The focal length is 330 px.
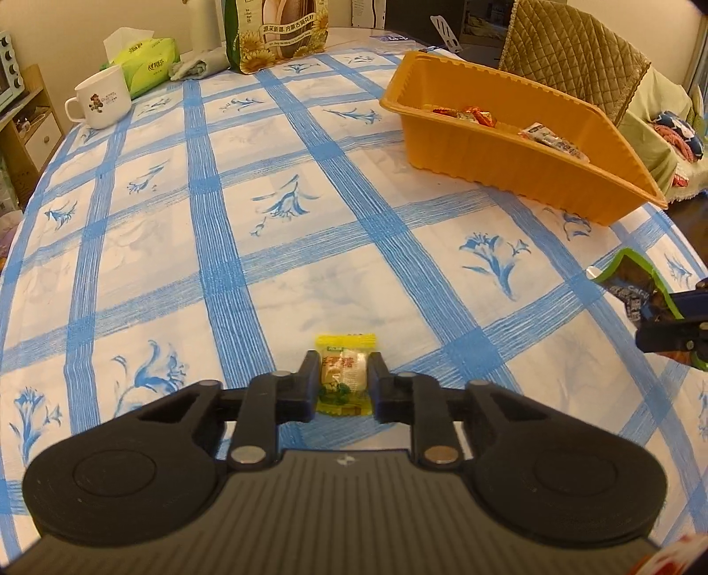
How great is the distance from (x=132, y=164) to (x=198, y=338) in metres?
0.247

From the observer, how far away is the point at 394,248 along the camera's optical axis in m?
0.221

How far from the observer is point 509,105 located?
33.4 cm

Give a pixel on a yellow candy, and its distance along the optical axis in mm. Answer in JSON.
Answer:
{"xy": [344, 380], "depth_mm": 138}

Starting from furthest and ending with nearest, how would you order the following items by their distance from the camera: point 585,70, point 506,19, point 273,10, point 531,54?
point 506,19
point 531,54
point 585,70
point 273,10

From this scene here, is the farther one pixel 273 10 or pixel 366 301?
pixel 273 10

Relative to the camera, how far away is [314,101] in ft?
1.187

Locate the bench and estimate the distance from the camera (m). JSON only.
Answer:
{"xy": [309, 185], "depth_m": 0.260}

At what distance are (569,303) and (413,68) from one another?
287 millimetres

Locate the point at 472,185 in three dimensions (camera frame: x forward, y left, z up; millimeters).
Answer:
(266, -111, 82)

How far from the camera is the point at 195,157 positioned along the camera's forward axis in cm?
29.1

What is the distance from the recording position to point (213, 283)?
0.202m

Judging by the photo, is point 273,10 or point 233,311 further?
point 273,10

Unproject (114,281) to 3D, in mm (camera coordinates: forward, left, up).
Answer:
(202, 171, -1)

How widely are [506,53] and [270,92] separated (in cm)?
79.5

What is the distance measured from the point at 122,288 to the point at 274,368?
13.1 cm

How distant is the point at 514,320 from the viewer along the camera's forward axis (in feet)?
0.619

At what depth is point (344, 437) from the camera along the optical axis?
0.149m

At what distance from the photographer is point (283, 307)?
19.3cm
